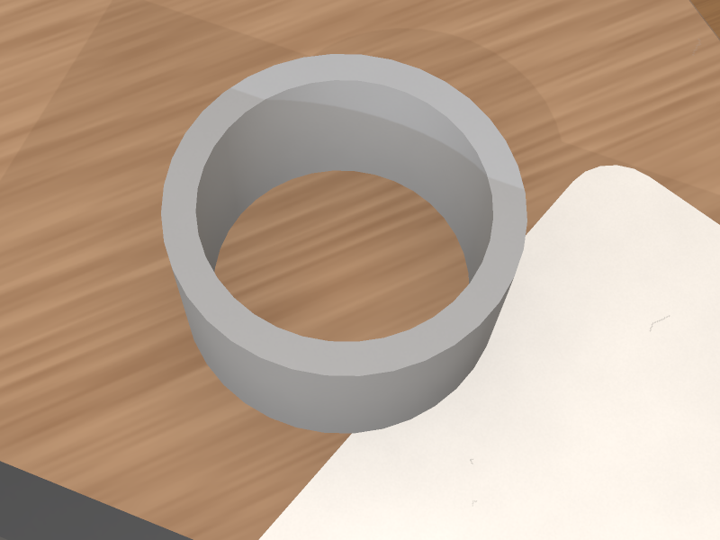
Prompt: Range to the surface at [463, 294] in centimeters? Round it. Don't use digits.
Response: Twenty-six centimetres.

Prompt: distance from camera to the surface at [412, 94] in centimeters? Round it. Don't use digits.
Response: Twenty-eight centimetres.

Prompt: Need depth of the surface at [517, 150] from the camera. I need it in centimeters. Round it. Don't use digits.
Response: Thirty-three centimetres.

Prompt: Give an estimate of the distance between the surface at [566, 298] and the surface at [644, 355]. I need it in centimeters. Round it. Don't use digits.
Response: Three centimetres.

Prompt: Tell me how far it is between the surface at [412, 94] and the surface at [517, 150]. I need it in centimeters. Round it. Don't use digits.
Response: Six centimetres.

Prompt: Tell me how far into the scene the surface at [13, 400] sits, measured from the camera. I need it in centimeters. Round it. Don't use digits.
Response: Twenty-nine centimetres.

Prompt: How far is it from the surface at [13, 400] over to the surface at [463, 294] in centimeters? Round it. Don't use digits.
Response: Thirteen centimetres.

Prompt: What depth does the camera see the surface at [439, 103] at in centimeters? Round it. Don't use digits.
Response: Twenty-eight centimetres.

